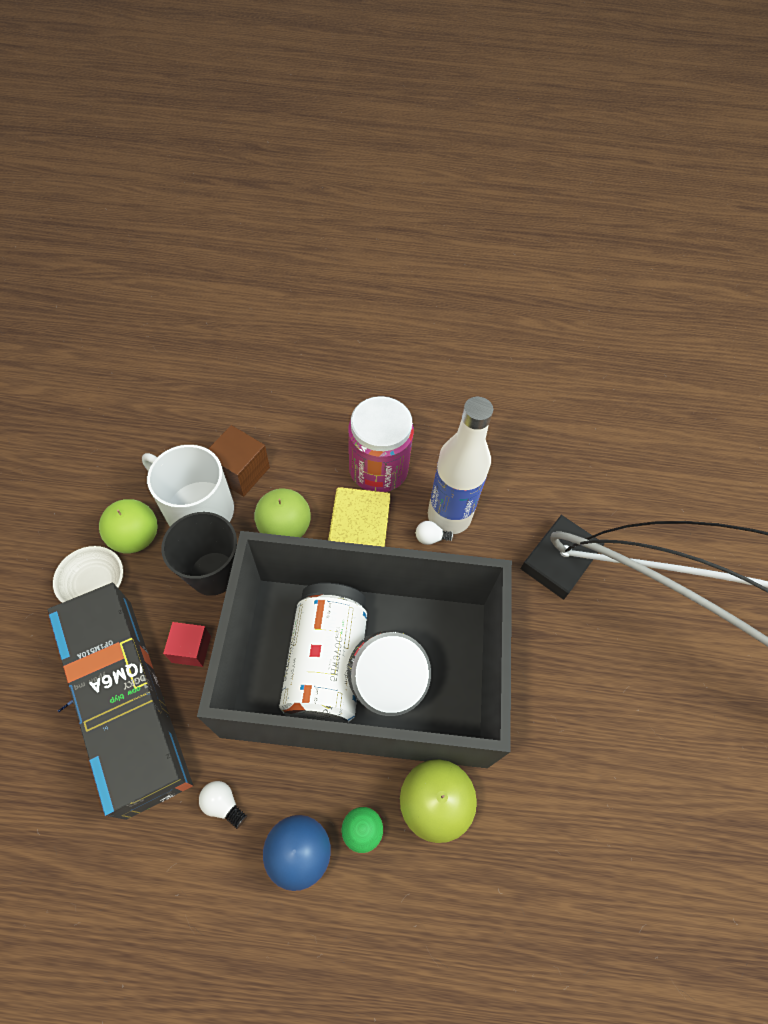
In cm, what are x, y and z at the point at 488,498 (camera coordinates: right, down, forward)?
(14.3, -1.8, 88.2)

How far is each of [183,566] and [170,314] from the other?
0.456 meters

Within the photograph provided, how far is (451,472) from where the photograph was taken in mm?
733

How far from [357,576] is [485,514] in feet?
0.694

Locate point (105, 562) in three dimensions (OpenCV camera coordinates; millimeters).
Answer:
(-349, 63, 808)

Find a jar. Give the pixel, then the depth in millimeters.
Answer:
(380, 444), 781 millimeters

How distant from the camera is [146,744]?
650 millimetres

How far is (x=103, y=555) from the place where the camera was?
2.644ft

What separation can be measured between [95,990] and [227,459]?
0.568 metres

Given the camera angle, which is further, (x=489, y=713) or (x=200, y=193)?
(x=200, y=193)

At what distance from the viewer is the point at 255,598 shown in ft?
2.581

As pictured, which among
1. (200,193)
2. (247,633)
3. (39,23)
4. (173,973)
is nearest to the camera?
(173,973)

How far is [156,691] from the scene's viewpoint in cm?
71.3

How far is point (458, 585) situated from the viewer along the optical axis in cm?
75.8

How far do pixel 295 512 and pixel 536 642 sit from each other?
335 mm

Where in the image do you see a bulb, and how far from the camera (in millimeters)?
(431, 533), 821 millimeters

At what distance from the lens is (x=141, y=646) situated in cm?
73.8

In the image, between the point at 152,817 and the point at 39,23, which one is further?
the point at 39,23

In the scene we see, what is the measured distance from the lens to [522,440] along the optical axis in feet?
3.055
